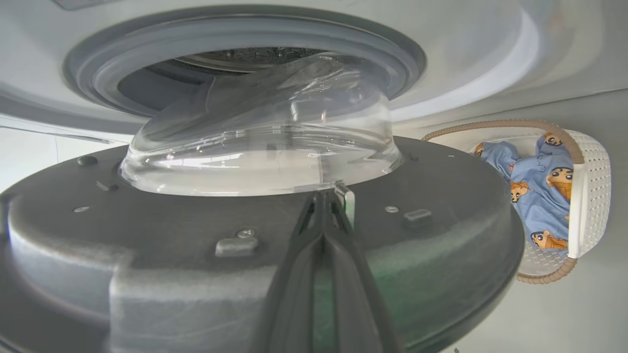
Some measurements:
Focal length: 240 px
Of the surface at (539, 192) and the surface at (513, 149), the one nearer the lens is the surface at (539, 192).
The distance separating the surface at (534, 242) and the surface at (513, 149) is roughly 0.157 metres.
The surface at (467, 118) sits 0.370 metres from the camera.
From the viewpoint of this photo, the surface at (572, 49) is 0.150 metres away.
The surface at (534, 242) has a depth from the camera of 0.337 metres.
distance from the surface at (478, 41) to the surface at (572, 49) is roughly 0.060 metres
